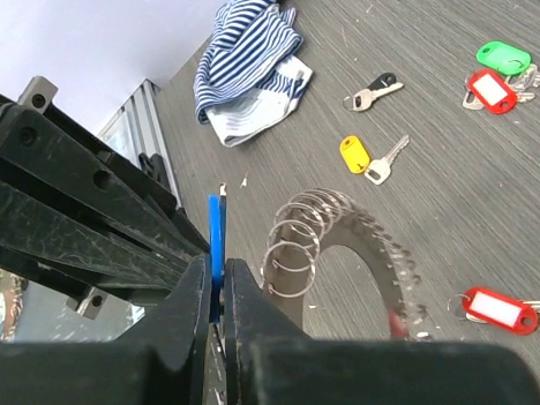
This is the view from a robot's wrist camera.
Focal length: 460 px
**Work out which of the red-tagged key located at (492, 307) and the yellow-tagged key located at (355, 157) is closer to the camera.
A) the red-tagged key
B) the yellow-tagged key**
A) the red-tagged key

**How wide is the red-tagged key located at (492, 307), so I know how far to open the claw? Answer in cm.**
2.1 cm

**Tell me the distance between the red-tagged key located at (492, 307) and the green-tagged key located at (510, 61).
A) 9.9 cm
B) 20.7 cm**
B) 20.7 cm

**please estimate depth for the green-tagged key located at (510, 61)
A) 37.3 cm
B) 60.1 cm**
A) 37.3 cm

